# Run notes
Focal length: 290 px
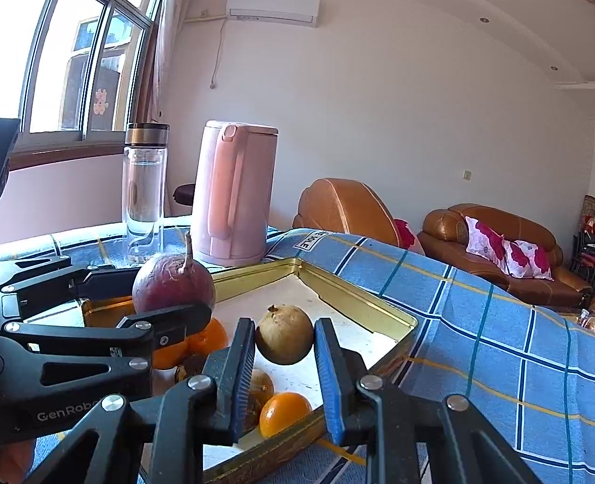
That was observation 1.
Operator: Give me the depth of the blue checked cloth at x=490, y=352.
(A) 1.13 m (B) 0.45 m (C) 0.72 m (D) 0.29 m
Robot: D
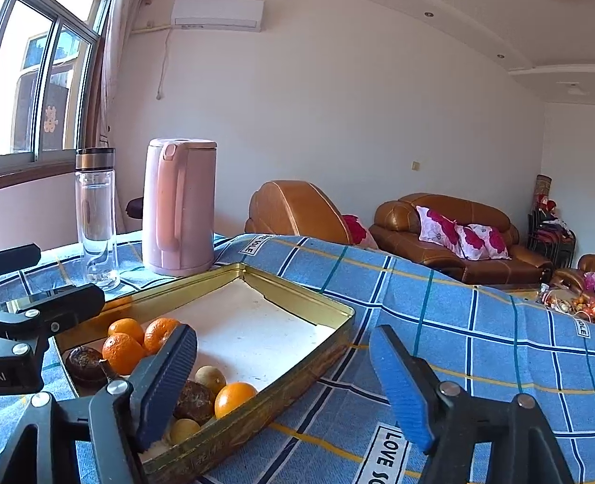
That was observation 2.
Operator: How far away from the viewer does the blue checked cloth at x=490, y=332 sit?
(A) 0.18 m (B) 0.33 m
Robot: B
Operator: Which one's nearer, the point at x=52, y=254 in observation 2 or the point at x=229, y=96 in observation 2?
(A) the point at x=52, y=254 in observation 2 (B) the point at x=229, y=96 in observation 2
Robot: A
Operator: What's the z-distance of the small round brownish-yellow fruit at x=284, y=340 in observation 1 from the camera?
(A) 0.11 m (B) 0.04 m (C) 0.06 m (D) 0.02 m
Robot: A
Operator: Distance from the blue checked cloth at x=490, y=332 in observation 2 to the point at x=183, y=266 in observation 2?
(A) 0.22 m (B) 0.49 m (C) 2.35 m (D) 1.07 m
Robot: B
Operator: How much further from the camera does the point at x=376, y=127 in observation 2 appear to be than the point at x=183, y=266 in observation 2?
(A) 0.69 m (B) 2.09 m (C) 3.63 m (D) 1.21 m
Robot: B
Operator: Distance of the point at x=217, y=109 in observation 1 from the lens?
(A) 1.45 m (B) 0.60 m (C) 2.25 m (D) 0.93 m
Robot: C
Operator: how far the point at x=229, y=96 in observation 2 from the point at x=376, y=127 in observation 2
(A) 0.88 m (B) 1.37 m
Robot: B
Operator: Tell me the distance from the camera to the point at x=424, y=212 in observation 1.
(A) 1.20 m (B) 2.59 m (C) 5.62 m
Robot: B
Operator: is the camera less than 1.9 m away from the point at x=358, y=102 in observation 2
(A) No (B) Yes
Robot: A
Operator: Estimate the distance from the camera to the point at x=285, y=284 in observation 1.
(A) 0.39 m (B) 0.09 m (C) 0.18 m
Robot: A
